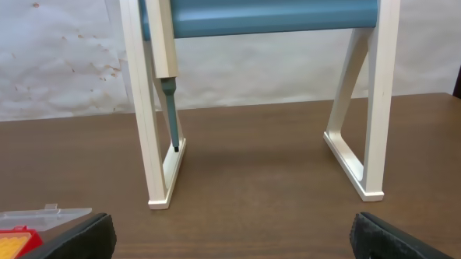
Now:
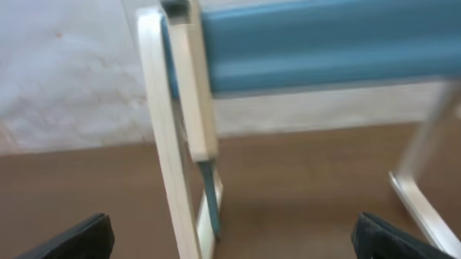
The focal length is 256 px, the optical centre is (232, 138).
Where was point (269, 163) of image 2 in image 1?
[228, 127]
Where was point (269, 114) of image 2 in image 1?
[230, 89]
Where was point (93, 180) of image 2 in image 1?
[64, 141]
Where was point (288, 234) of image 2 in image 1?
[239, 172]
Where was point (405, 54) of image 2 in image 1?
[311, 9]
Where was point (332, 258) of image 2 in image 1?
[272, 185]
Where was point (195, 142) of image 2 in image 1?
[160, 65]
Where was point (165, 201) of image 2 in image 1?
[134, 154]
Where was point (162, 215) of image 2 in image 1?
[131, 163]
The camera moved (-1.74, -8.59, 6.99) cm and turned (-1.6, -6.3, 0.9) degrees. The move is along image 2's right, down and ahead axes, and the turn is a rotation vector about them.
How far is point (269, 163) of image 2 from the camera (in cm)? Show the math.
Match in image 1: (228, 127)
Lens distortion: small
Without the rotation = (228, 127) rotated by (1.6, 6.3, -0.9) degrees = (256, 120)
Parallax in y = 120 - 163 = -43 px
Pixels from centre = 120 - 138 = -18 px
Depth = (focal length * move down - pixels from centre * move ahead) / parallax = (256 * (-8.59) - (-18) * 6.99) / (-43) = (-2199.04 - (-125.82)) / (-43) = -2073.22 / (-43) = 48.2 cm
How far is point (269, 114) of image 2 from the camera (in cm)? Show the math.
Match in image 1: (230, 89)
Lens distortion: small
Without the rotation = (230, 89) rotated by (1.6, 6.3, -0.9) degrees = (257, 81)
Parallax in y = 81 - 114 = -33 px
Pixels from centre = 81 - 138 = -57 px
Depth = (focal length * move down - pixels from centre * move ahead) / parallax = (256 * (-8.59) - (-57) * 6.99) / (-33) = (-2199.04 - (-398.43)) / (-33) = -1800.61 / (-33) = 54.6 cm
